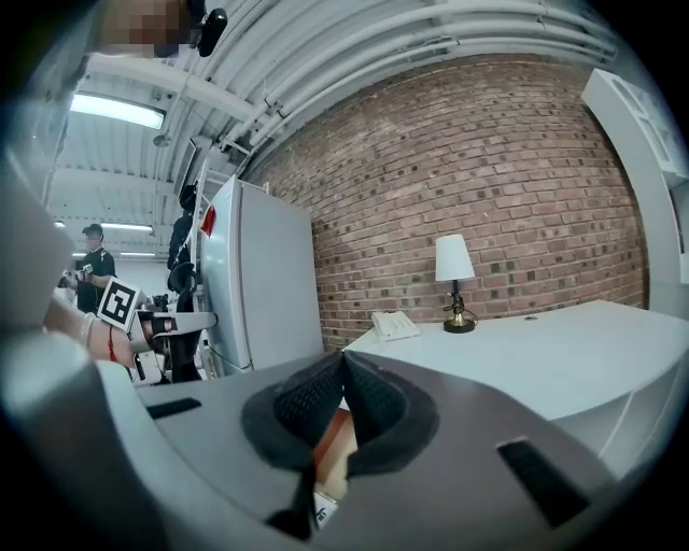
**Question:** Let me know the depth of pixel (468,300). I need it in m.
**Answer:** approximately 0.627 metres

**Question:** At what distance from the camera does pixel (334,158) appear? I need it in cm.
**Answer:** approximately 101.0 centimetres

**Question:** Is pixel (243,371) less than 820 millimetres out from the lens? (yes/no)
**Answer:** yes

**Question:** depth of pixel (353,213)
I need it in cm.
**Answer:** approximately 94.0 centimetres

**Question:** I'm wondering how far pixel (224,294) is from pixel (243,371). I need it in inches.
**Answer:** approximately 12.8 inches

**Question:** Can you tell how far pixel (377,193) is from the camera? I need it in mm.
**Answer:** approximately 856 millimetres

